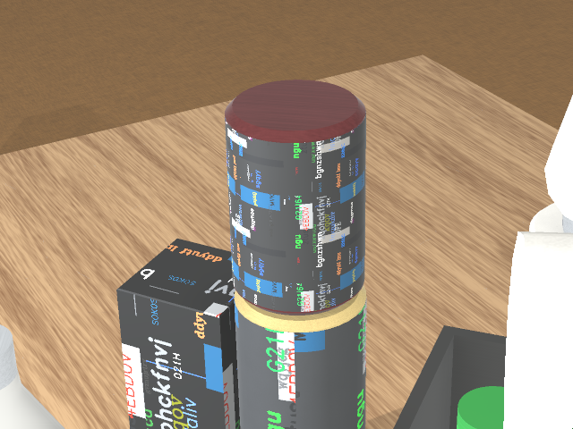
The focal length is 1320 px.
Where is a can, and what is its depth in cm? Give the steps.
Position in the image: (296, 195)
Edges: (295, 79), (295, 315)
Size in the image = 315 - 79 = 236 px
Physical size ≈ 12.7 cm
Depth = focal length × physical size / size in the image = 1320 × 12.7 / 236 = 71.0 cm
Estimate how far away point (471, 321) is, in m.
1.103
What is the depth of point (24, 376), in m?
1.047
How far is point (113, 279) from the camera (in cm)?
117.5
